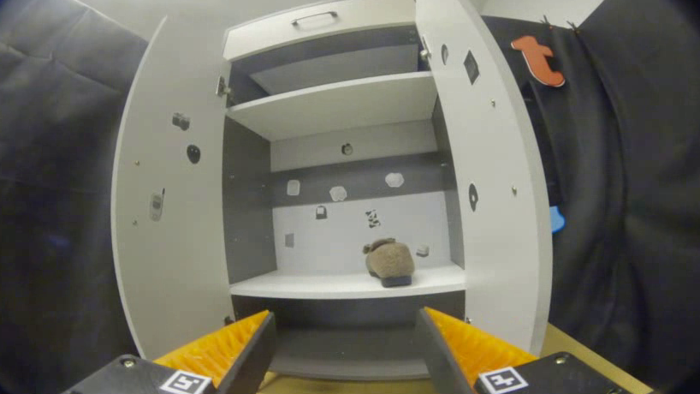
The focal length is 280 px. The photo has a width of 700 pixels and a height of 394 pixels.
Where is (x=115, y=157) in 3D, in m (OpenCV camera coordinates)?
(-0.315, -0.063, 0.269)

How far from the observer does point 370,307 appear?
70.5 centimetres

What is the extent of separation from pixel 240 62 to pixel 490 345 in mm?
774

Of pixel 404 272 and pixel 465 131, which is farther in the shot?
pixel 404 272

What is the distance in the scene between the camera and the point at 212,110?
51.0 centimetres

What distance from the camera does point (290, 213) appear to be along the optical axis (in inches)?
31.65

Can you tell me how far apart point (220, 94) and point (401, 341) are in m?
0.765

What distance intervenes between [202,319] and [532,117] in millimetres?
1076

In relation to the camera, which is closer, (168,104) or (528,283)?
(528,283)

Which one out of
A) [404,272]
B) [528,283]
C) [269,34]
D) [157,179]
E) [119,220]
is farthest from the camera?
[269,34]

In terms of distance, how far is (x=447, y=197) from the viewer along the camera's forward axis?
0.689 meters

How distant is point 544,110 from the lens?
72.1 centimetres

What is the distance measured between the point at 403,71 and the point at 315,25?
1.050ft

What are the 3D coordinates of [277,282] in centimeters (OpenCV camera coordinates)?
(-16.7, 22.4, 59.4)

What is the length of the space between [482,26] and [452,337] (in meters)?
0.318

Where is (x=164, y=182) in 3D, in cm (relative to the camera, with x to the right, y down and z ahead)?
(-29.6, -2.7, 36.9)

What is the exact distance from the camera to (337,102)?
62.0 cm

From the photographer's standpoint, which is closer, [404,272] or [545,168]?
[404,272]

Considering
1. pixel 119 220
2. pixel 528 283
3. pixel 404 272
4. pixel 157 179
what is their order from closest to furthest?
pixel 528 283 < pixel 119 220 < pixel 157 179 < pixel 404 272

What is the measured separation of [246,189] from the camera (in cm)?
67.5

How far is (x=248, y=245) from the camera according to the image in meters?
0.656

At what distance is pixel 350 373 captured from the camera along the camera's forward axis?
424 millimetres

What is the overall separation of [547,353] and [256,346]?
0.846 metres
